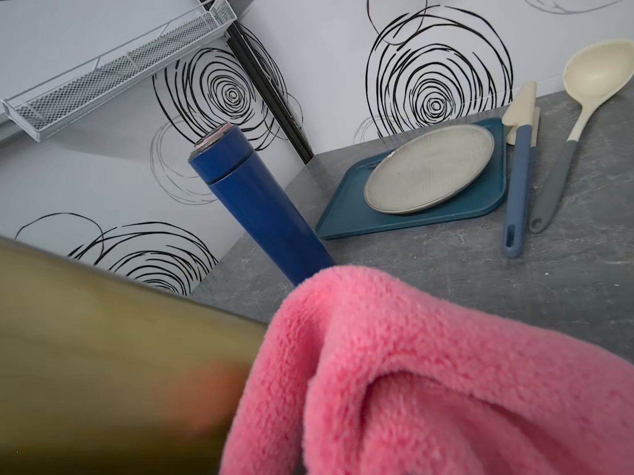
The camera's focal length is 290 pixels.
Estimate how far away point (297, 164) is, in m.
0.901
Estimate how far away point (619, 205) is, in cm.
26.9
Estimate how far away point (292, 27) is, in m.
0.678
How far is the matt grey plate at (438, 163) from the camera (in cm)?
41.0
